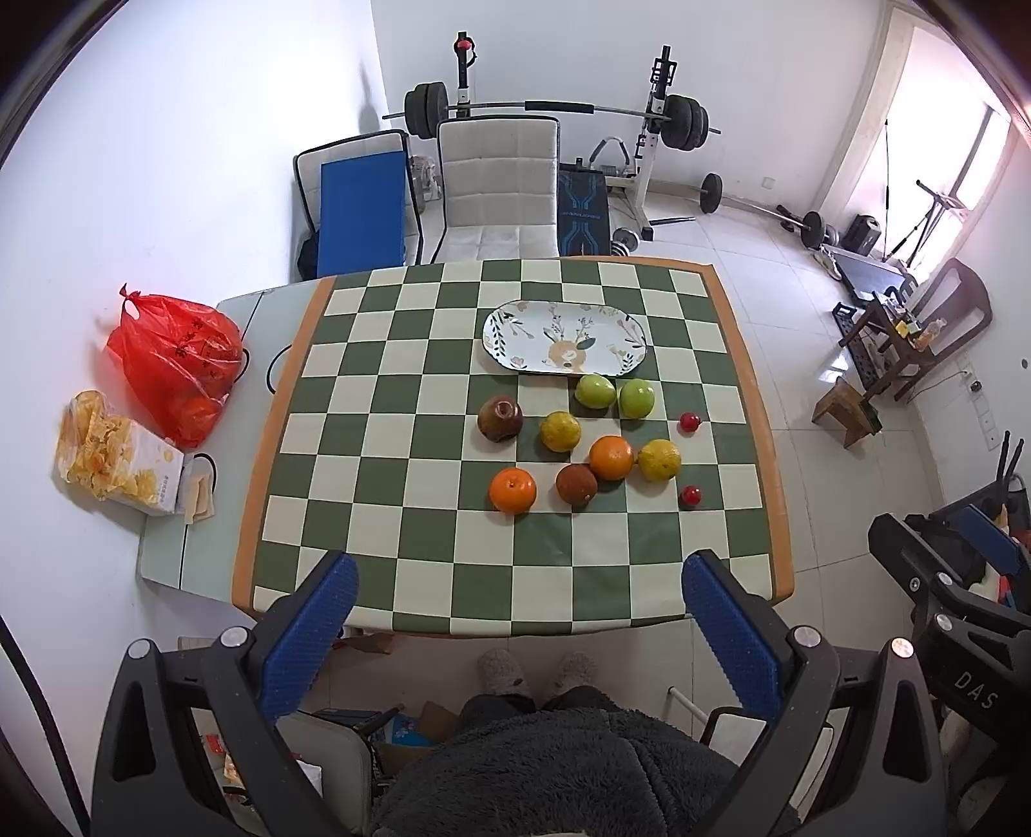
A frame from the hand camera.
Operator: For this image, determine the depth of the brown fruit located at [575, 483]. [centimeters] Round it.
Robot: 50 centimeters.
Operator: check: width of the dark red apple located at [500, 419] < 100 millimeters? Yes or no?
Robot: Yes.
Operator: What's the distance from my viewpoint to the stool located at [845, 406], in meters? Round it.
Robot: 1.24 meters.
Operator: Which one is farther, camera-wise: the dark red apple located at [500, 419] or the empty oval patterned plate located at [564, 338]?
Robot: The empty oval patterned plate.
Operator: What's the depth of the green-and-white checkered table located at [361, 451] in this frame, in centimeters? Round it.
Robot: 58 centimeters.
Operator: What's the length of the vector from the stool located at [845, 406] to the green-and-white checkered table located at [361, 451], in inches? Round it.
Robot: 69 inches.
